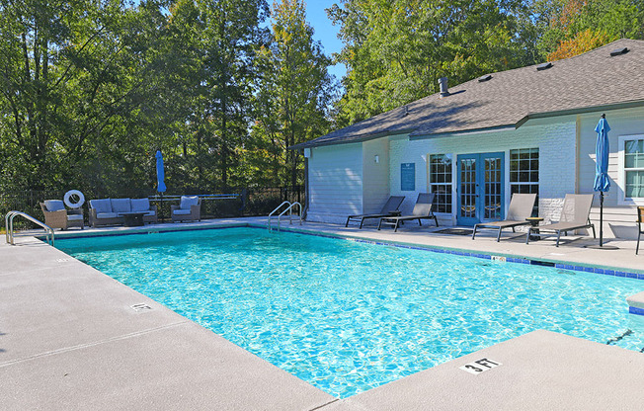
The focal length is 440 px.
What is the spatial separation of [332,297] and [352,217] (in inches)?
280

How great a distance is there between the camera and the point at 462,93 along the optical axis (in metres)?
13.7

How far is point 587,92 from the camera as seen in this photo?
914 centimetres

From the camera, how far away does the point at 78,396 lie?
2480 mm

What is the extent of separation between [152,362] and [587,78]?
1093cm

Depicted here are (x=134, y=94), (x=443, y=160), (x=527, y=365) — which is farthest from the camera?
(x=134, y=94)

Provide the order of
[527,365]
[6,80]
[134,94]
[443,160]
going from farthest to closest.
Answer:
1. [134,94]
2. [6,80]
3. [443,160]
4. [527,365]

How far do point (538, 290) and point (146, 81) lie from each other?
54.3ft

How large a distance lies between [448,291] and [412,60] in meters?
14.9

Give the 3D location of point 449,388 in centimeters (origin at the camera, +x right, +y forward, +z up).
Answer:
(73, 250, -104)

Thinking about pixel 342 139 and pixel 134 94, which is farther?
pixel 134 94

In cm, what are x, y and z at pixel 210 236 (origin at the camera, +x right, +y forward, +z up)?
(-319, 1259, -89)

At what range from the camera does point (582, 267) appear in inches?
247

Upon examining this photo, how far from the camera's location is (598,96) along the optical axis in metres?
8.62

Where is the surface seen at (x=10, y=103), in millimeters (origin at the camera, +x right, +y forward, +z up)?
(-10650, 14984, 3494)

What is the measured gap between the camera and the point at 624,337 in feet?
13.4

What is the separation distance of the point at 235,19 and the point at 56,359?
21651 millimetres

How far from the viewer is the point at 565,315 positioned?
15.6 ft

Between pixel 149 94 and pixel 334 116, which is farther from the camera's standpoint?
pixel 334 116

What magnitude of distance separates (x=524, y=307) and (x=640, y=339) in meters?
1.20

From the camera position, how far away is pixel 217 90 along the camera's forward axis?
814 inches

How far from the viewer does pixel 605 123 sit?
7535mm

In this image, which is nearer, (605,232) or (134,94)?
(605,232)
